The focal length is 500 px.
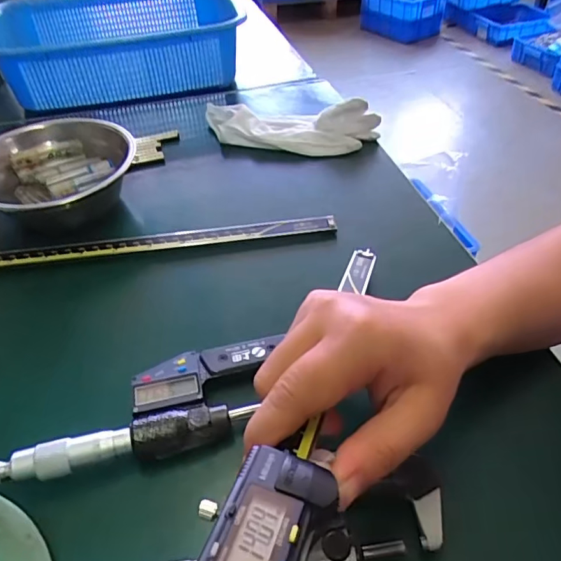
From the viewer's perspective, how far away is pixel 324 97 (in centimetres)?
58.1

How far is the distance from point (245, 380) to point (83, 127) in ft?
0.900

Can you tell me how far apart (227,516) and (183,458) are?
118 mm

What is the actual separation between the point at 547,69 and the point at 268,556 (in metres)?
2.488

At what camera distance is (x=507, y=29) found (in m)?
2.440

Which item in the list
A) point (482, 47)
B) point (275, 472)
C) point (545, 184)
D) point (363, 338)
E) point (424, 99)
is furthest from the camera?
point (482, 47)

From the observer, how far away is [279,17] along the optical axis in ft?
8.325

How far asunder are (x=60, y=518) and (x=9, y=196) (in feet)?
0.913

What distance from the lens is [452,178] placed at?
3.292ft

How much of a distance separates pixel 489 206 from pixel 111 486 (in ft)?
5.612

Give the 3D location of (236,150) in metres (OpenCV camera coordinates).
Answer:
(-0.043, -0.129, 0.492)

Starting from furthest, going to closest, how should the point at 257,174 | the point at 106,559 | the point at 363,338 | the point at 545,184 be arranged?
the point at 545,184 → the point at 257,174 → the point at 106,559 → the point at 363,338

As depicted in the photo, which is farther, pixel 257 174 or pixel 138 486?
pixel 257 174

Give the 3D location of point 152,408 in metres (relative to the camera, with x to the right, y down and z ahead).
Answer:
(-0.069, 0.069, 0.269)

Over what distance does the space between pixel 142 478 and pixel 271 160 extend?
0.323 metres

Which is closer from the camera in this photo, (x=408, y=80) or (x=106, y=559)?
(x=106, y=559)

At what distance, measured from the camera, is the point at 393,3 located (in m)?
2.446

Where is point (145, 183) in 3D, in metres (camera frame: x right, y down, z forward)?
(-0.126, -0.090, 0.467)

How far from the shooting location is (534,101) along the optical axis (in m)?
1.929

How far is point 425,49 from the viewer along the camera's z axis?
246.3 centimetres

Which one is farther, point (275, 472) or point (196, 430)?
point (196, 430)

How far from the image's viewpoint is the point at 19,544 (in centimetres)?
21.6

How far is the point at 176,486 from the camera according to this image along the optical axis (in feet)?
0.875
